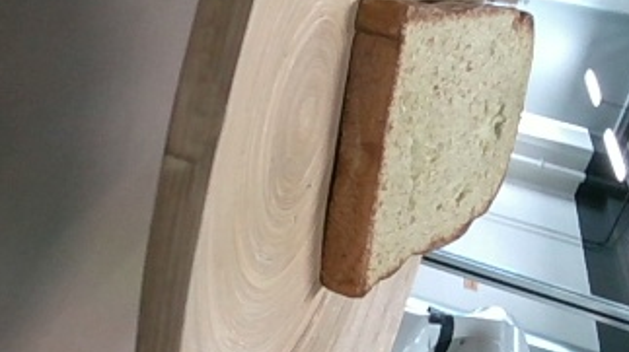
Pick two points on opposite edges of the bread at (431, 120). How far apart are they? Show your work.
True span ≈ 9.0 cm
Endpoints: (410, 257), (450, 1)
Apparent span = √((450 − 410)² + (257 − 1)²) = 259 px
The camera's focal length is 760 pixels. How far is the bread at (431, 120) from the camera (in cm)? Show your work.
Depth = focal length × true span / apparent span = 760 × 9.0 / 259 = 26.4 cm
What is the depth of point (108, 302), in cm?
46.3
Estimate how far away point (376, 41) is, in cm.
21.8
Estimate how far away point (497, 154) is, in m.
0.299
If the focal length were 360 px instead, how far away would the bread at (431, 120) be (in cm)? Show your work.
Depth = focal length × true span / apparent span = 360 × 9.0 / 259 = 12.5 cm
